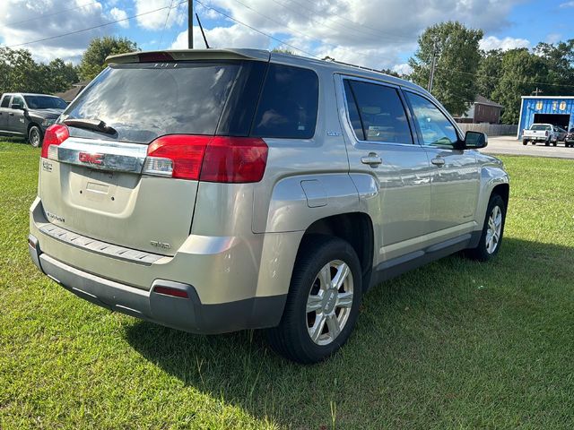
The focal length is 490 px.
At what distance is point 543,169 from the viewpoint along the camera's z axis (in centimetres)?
1642

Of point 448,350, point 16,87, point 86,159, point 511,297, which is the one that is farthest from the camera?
point 16,87

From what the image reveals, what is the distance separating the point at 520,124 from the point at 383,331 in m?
57.5

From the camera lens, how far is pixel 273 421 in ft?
8.46

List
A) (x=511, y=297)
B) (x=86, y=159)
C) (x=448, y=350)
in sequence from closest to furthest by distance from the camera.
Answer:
1. (x=86, y=159)
2. (x=448, y=350)
3. (x=511, y=297)

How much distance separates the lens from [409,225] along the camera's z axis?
3.91 m

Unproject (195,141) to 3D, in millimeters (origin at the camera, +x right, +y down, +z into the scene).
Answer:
(-461, -370, 2492)

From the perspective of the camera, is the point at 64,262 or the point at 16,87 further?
the point at 16,87

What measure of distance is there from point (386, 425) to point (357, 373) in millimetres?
507

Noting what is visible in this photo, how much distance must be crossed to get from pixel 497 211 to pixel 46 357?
4.80m

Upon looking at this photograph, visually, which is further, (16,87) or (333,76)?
(16,87)

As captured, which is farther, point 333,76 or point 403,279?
point 403,279

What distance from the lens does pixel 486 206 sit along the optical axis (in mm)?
5250

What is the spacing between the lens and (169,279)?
2.49 meters

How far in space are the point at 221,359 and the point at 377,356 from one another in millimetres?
1023

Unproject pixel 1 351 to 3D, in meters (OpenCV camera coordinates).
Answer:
(-1.80, 0.86, 3.11)

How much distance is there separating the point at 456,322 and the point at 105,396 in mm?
2609

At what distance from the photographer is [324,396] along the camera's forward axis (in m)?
2.80

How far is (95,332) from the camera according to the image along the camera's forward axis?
3.42m

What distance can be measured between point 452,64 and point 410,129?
67723mm

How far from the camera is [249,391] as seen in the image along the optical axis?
282 cm

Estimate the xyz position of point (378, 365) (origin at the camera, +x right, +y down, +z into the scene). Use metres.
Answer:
(0.58, 0.96, 3.13)

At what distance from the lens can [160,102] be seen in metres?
2.74
